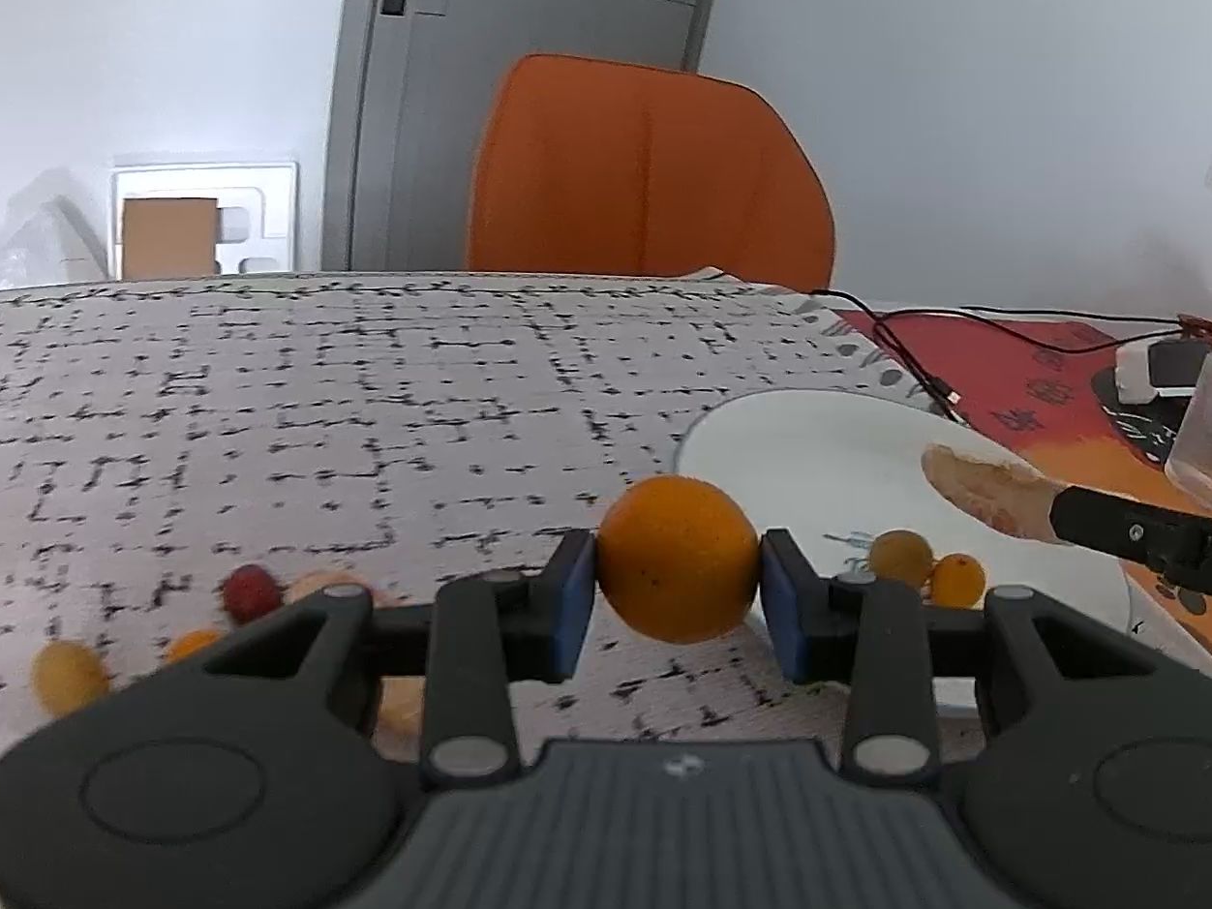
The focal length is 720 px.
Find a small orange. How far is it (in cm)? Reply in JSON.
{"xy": [675, 542], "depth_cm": 13.3}
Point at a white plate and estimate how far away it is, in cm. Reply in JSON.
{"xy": [825, 469], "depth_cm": 34.7}
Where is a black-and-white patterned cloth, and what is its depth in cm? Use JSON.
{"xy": [115, 442], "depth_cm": 25.2}
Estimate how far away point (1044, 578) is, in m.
0.294
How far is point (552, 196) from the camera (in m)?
0.727
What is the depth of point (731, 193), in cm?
88.0
